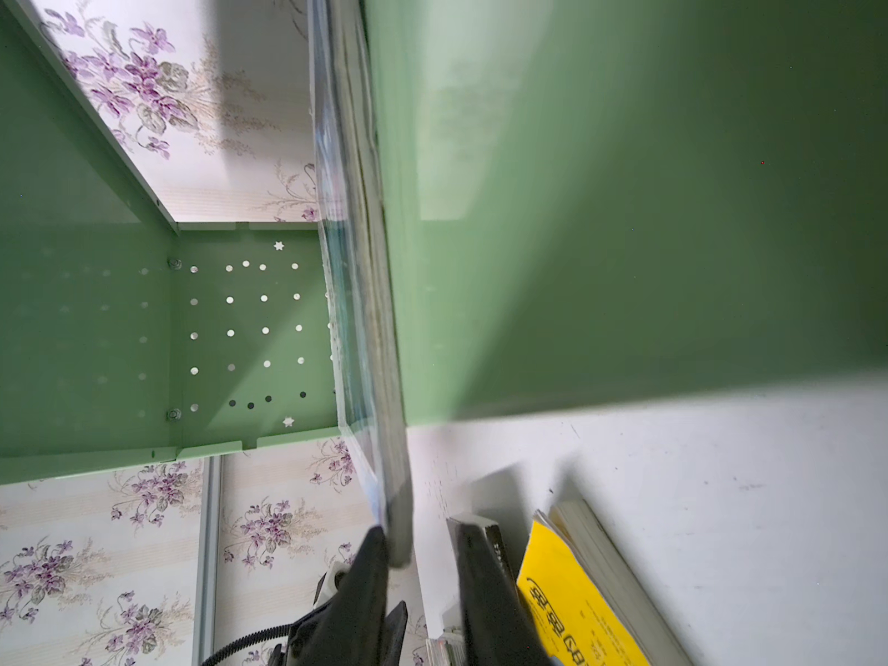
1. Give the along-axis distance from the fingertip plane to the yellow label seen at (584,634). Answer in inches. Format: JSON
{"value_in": 2.1}
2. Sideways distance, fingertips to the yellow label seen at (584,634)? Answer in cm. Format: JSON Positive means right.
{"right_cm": 9.3}
